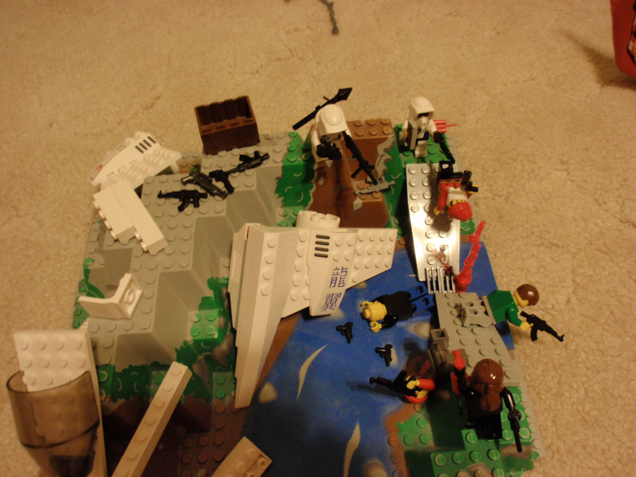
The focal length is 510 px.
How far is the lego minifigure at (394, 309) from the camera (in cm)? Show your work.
Endpoints: (364, 316), (427, 293)
Real span ≈ 3.9 cm
Span in pixels = sqrt((427 - 364)^2 + (316 - 293)^2) = 67 px
Depth = focal length * real span / span in pixels = 510 * 3.9 / 67 = 29.7 cm
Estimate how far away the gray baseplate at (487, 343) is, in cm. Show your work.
Endpoints: (459, 293), (540, 455)
Real span ≈ 9.2 cm
Span in pixels = sqrt((540 - 459)^2 + (455 - 293)^2) = 181 px
Depth = focal length * real span / span in pixels = 510 * 9.2 / 181 = 25.9 cm
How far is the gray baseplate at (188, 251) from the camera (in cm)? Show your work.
Endpoints: (263, 134), (138, 365)
Real span ≈ 15.1 cm
Span in pixels = sqrt((263 - 138)^2 + (365 - 134)^2) = 263 px
Depth = focal length * real span / span in pixels = 510 * 15.1 / 263 = 29.3 cm
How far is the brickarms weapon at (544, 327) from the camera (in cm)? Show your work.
Endpoints: (522, 311), (561, 341)
Real span ≈ 2.7 cm
Span in pixels = sqrt((561 - 522)^2 + (341 - 311)^2) = 49 px
Depth = focal length * real span / span in pixels = 510 * 2.7 / 49 = 28.1 cm
